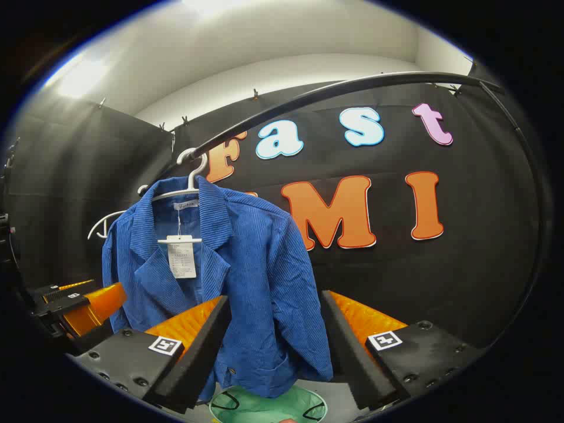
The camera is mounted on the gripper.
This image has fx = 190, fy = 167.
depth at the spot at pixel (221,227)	29 cm.
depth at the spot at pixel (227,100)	131 cm.
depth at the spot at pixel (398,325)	7 cm.
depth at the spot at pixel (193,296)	32 cm.
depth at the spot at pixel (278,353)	29 cm.
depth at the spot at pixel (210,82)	150 cm.
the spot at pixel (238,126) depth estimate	26 cm.
